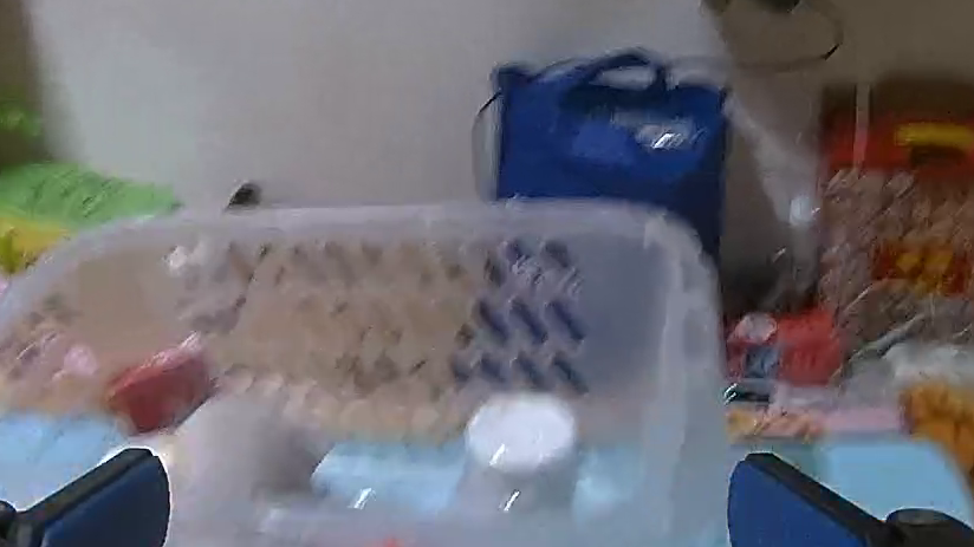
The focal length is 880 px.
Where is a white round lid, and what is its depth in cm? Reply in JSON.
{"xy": [521, 437], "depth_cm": 30.4}
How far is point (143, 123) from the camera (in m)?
1.156
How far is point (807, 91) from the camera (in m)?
0.934
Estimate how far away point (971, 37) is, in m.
0.851
